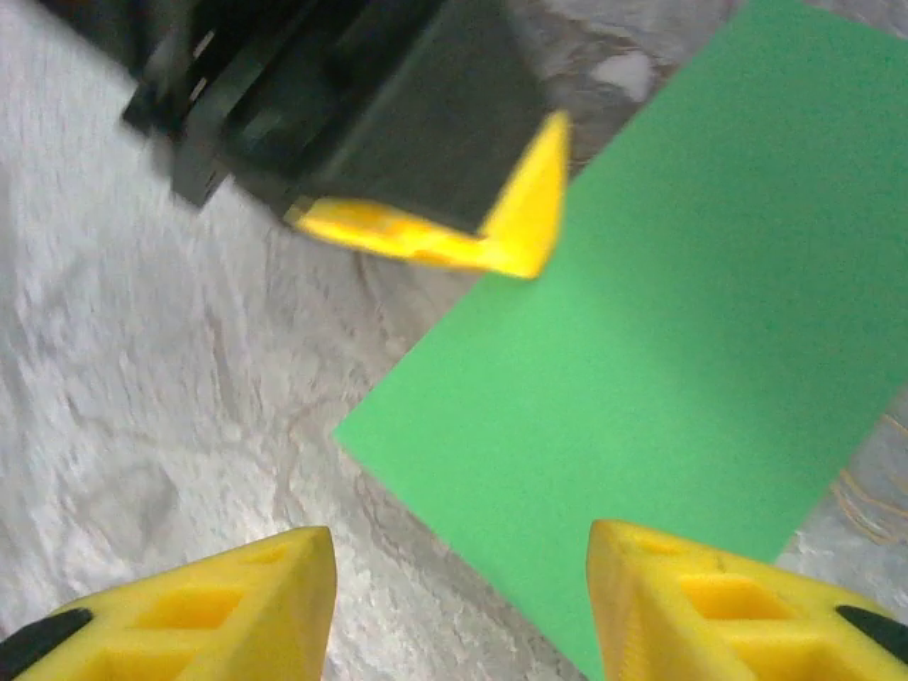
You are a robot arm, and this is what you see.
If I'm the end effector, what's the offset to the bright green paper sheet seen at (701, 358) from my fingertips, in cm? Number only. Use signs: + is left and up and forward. (-6.3, 0.6, 5.9)
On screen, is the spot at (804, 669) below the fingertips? yes
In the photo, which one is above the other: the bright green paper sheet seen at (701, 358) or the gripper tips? the bright green paper sheet seen at (701, 358)
